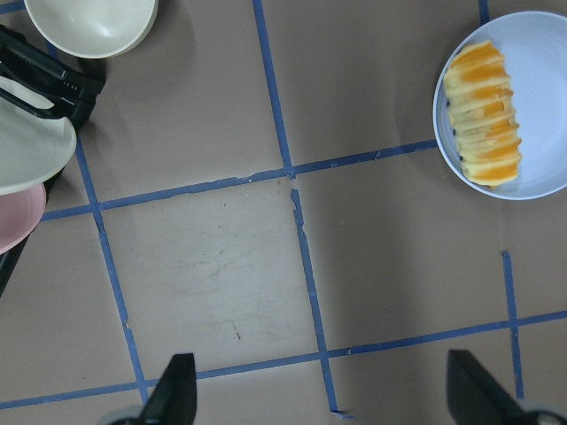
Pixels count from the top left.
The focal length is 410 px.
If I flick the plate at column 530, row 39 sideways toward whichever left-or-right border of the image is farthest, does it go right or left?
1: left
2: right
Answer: 1: left
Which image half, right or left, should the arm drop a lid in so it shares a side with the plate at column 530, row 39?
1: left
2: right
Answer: 2: right
